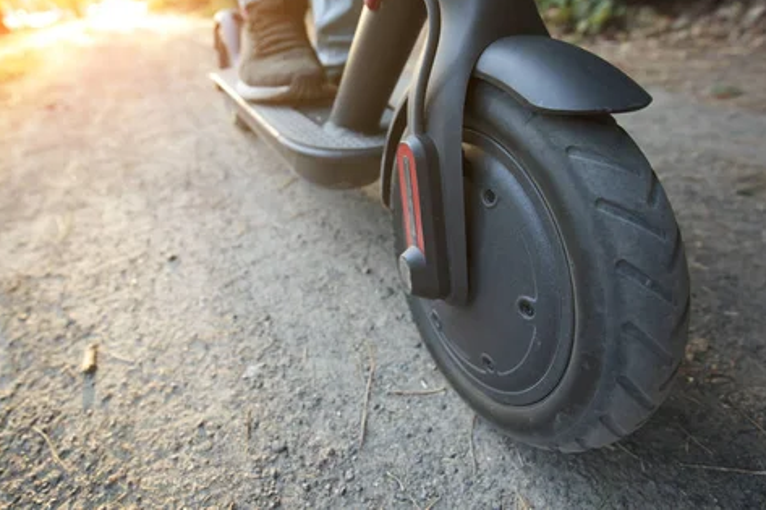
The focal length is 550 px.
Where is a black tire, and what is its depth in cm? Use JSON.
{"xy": [596, 272], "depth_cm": 30.1}
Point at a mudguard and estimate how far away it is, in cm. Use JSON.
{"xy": [540, 85], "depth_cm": 31.6}
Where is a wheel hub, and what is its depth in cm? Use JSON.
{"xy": [509, 284], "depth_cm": 35.7}
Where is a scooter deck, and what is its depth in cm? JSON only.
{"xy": [310, 138], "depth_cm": 58.3}
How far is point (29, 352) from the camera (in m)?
0.508
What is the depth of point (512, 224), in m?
0.348
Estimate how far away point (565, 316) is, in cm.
32.4
